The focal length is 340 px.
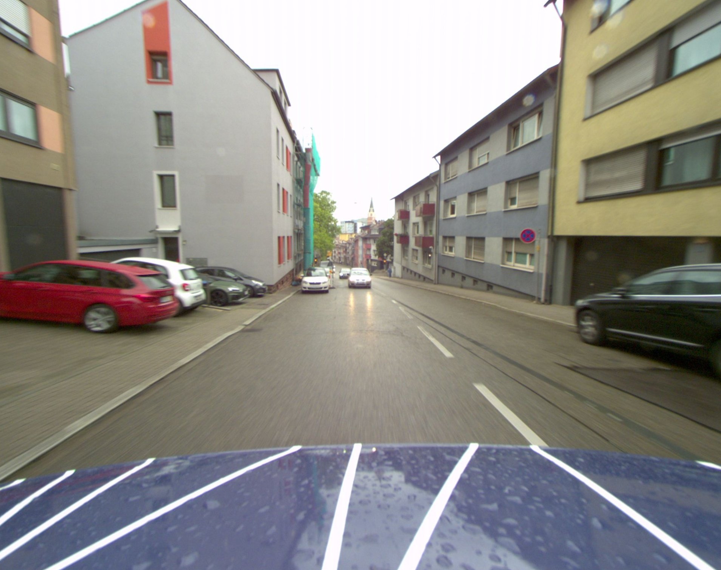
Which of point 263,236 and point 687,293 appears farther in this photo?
point 263,236

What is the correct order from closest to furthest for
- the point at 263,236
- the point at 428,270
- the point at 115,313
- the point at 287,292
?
the point at 115,313, the point at 263,236, the point at 287,292, the point at 428,270

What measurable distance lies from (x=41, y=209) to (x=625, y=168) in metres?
17.6

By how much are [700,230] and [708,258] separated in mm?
672

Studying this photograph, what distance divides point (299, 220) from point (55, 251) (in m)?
20.6

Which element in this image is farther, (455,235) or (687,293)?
(455,235)

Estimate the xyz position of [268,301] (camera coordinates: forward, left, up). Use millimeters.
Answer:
(16584, 4405, -753)

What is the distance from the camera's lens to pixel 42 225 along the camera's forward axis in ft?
33.6

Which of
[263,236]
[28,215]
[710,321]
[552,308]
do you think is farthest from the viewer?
[263,236]

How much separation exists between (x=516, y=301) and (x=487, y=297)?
2.10m

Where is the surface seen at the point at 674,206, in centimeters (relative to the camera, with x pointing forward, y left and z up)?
(845, -775, 193)

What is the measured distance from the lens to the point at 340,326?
992cm

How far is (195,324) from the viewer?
984 cm

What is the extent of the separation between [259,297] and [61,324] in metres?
10.7

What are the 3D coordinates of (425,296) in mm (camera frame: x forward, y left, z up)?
(18754, -3538, -578)

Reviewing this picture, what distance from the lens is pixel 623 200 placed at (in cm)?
997

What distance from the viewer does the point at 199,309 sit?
37.5 feet

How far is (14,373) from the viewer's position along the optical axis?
17.1ft

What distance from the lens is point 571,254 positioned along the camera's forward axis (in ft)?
42.3

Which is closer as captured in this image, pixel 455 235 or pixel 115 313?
pixel 115 313

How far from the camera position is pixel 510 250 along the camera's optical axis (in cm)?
1722

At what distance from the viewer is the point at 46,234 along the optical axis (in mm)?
10523

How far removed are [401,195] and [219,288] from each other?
1346 inches
